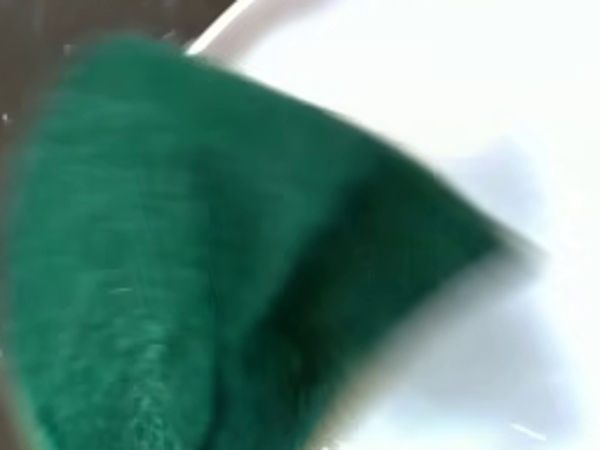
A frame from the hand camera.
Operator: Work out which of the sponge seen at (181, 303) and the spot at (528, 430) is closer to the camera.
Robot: Should be the sponge seen at (181, 303).
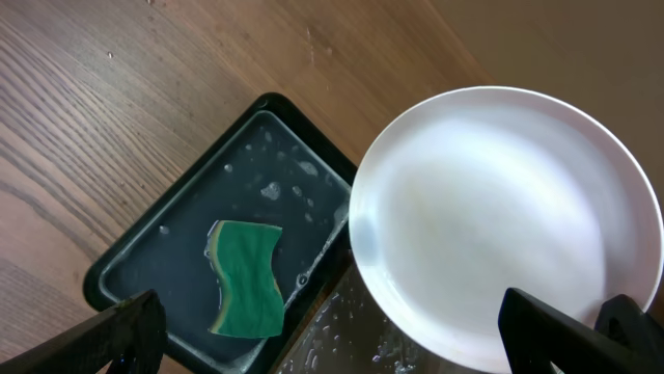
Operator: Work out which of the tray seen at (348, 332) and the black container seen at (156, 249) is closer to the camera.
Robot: Should be the black container.
